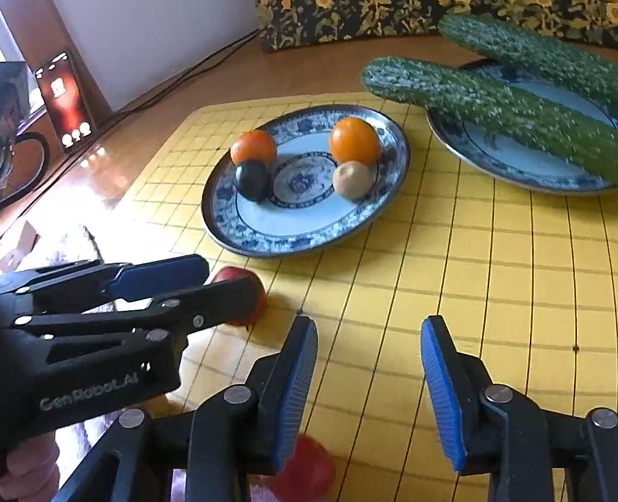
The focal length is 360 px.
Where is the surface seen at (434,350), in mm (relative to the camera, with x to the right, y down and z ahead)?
(35, 29, 95)

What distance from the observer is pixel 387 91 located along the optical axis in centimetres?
23.3

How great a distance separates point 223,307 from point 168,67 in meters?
0.529

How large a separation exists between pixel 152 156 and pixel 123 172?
0.139ft

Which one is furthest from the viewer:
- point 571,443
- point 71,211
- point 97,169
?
point 97,169

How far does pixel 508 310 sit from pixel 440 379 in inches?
3.65

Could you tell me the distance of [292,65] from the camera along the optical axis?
39.9cm

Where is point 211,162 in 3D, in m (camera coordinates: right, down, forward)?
(-0.088, -0.076, 0.307)

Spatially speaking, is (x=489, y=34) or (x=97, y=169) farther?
(x=97, y=169)

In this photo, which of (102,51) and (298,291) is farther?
(102,51)

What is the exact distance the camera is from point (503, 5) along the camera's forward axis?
298 millimetres

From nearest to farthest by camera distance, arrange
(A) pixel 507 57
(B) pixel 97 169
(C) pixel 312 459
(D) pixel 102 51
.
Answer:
(C) pixel 312 459, (A) pixel 507 57, (B) pixel 97 169, (D) pixel 102 51

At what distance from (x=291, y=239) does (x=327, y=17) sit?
0.338 meters

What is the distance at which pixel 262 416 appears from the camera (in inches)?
3.02

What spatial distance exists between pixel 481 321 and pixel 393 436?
68 mm

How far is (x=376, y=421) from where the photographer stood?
146mm

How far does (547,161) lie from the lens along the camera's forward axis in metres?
0.190

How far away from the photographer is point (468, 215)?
0.633 feet

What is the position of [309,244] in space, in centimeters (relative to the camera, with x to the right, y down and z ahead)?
(0.0, -0.4, 20.3)

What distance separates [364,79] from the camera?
0.246 meters

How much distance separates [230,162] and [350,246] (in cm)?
12.8

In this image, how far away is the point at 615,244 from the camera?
148 millimetres

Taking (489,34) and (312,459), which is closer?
(312,459)
